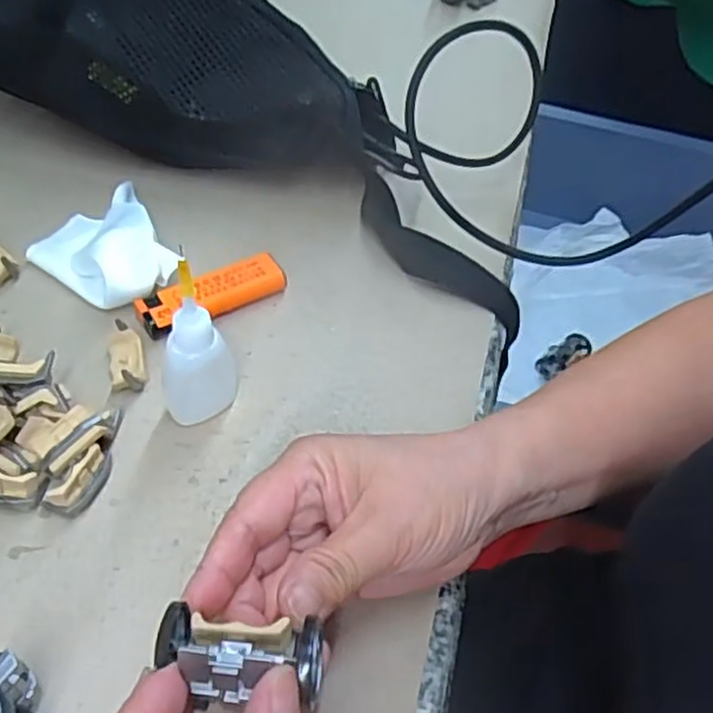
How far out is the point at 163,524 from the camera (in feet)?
1.005

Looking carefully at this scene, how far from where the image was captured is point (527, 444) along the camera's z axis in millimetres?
294

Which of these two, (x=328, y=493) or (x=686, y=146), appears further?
(x=686, y=146)

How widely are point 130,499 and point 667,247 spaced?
71.2 cm

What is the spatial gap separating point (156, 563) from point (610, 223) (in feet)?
2.335

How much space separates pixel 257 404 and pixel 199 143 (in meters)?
0.173

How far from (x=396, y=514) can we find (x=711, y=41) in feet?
2.561

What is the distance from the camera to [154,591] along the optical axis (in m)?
0.286

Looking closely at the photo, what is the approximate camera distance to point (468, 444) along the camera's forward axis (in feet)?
0.940

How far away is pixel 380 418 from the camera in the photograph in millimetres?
357

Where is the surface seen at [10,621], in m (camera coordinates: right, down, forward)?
(-0.141, 0.108, 0.271)

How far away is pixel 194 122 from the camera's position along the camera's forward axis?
0.417 metres

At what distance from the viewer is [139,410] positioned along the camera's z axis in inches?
13.45

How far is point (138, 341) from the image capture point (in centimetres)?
36.0

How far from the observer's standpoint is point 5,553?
0.288 metres

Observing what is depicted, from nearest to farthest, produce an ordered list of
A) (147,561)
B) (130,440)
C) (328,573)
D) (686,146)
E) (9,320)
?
(328,573)
(147,561)
(130,440)
(9,320)
(686,146)

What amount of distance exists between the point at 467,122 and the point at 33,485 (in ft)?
1.303

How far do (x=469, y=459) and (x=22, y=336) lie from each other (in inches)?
9.50

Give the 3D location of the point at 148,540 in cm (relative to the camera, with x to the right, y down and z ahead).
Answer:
(-9.1, 8.1, 30.1)

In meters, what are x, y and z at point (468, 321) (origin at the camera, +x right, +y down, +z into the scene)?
(0.059, -0.017, 0.405)

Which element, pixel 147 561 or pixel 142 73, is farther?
pixel 142 73

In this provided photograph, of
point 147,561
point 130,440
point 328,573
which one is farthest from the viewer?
point 130,440

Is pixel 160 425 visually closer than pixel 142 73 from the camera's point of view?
Yes
